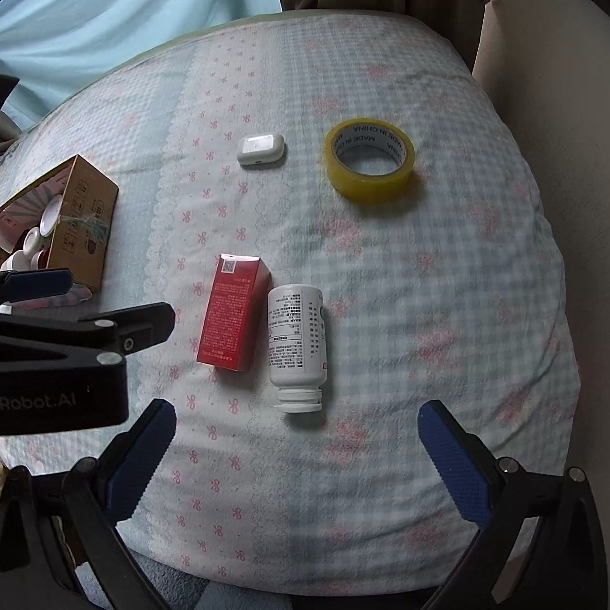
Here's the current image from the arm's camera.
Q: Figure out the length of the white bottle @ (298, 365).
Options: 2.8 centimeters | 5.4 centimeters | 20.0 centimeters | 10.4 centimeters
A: 10.4 centimeters
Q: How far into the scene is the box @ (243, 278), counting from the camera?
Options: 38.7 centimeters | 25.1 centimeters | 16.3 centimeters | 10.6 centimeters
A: 25.1 centimeters
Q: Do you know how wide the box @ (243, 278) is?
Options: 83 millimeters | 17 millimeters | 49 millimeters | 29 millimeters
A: 49 millimeters
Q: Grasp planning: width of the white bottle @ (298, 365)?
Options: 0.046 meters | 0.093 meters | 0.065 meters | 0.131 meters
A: 0.046 meters
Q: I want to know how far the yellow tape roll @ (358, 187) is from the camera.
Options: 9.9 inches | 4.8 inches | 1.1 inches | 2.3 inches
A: 9.9 inches
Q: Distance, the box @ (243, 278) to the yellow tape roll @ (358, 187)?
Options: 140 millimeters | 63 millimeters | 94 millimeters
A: 140 millimeters
